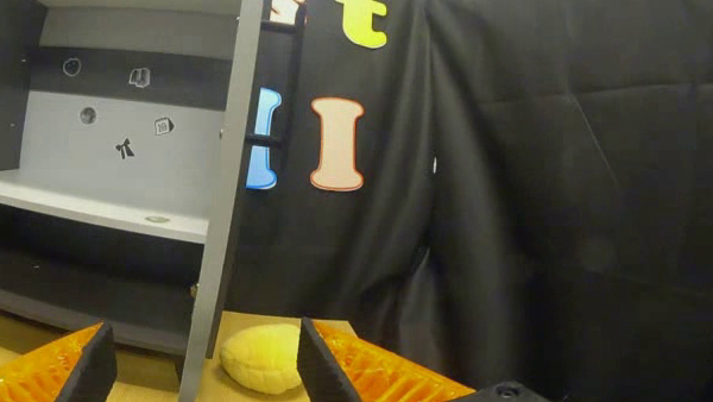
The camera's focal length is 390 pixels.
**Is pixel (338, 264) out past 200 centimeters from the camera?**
no

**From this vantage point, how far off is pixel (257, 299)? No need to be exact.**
Around 111 centimeters.

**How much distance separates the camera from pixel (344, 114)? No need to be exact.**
Somewhere near 112 centimeters.

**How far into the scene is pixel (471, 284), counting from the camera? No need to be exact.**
I'd estimate 101 centimeters.

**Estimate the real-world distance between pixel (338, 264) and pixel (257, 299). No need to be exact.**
About 27 centimeters apart.

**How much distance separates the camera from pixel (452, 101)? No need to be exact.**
It's roughly 116 centimeters from the lens.

